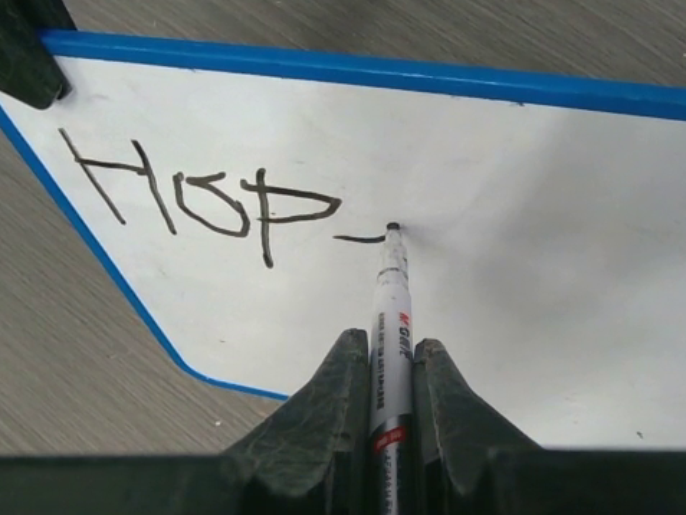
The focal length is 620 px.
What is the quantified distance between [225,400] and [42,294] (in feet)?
0.451

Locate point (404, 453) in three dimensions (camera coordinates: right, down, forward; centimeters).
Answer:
(1.1, 3.4, 10.6)

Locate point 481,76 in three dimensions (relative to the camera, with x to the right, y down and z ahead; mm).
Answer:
(32, -42, 143)

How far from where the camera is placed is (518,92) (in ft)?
0.460

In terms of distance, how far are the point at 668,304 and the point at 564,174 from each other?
0.059 m

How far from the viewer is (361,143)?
16.8 cm

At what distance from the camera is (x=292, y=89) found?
161 mm

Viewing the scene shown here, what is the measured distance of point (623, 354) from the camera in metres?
0.202

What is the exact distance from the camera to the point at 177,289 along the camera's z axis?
0.270 meters

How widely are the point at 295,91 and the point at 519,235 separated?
7.3 centimetres

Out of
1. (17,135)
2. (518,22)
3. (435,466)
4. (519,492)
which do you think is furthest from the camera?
(518,22)

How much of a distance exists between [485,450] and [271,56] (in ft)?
0.373

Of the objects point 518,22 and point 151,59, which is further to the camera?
point 518,22

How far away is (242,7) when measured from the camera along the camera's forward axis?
0.360 metres

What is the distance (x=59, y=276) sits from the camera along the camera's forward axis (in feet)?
1.315

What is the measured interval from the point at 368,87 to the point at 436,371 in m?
0.075

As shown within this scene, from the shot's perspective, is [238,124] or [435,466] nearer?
[435,466]

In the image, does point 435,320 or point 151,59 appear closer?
point 151,59

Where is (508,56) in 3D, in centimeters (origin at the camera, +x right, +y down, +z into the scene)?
(8.6, -10.3, 31.6)

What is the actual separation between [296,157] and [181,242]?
0.255ft

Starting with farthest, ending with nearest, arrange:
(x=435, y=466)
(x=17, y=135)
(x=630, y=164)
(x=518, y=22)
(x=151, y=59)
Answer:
(x=518, y=22)
(x=17, y=135)
(x=151, y=59)
(x=630, y=164)
(x=435, y=466)

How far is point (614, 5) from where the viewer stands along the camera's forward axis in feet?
0.980

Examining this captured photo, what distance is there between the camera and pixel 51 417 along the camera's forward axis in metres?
0.405
